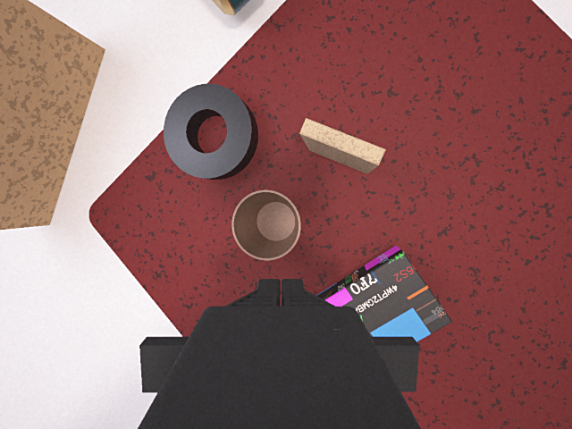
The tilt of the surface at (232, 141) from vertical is 90 degrees.
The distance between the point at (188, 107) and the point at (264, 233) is 11.0 centimetres.
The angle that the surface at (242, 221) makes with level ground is 79 degrees.
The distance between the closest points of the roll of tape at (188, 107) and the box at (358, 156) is 4.1 centimetres.
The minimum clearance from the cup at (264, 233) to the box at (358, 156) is 3.6 centimetres.
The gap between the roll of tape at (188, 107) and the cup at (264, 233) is 2.7 centimetres.
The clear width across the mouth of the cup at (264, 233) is 4.4 centimetres.
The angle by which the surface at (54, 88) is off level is 90 degrees.
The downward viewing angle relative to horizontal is 80 degrees.
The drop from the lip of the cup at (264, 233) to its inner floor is 3.4 centimetres.
